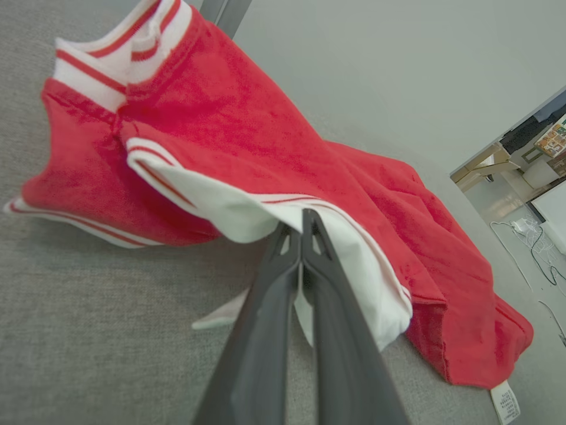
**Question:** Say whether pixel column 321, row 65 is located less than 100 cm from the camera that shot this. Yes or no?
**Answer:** yes

